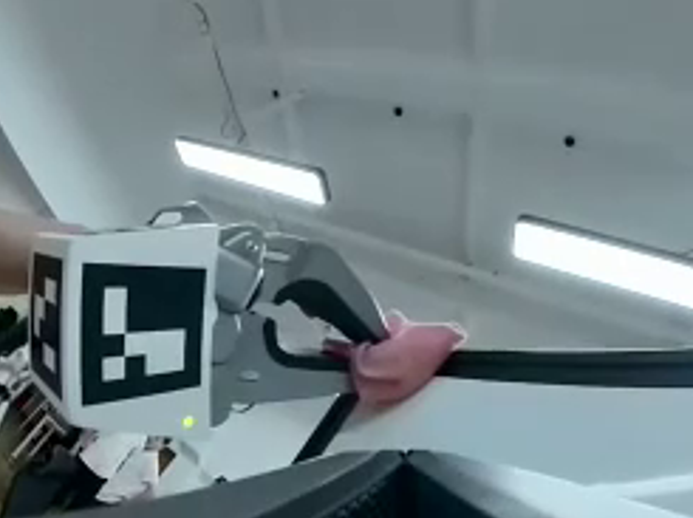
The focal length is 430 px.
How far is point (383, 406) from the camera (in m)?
0.261
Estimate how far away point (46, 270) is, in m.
0.130
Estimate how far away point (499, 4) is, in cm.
197.3
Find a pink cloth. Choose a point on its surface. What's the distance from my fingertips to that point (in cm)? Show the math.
Where the fingertips would meet: at (374, 451), depth ≈ 10.7 cm
Pink cloth: at (397, 366), depth ≈ 25.3 cm
Forward = object depth - fingertip depth = 25.3 - 10.7 = 14.6 cm
Right of the fingertips ≈ 0.5 cm
Down from the fingertips ≈ 1.7 cm
Total distance = √(forward² + right² + down²) = √(14.6² + 0.5² + 1.7²) = 14.7 cm
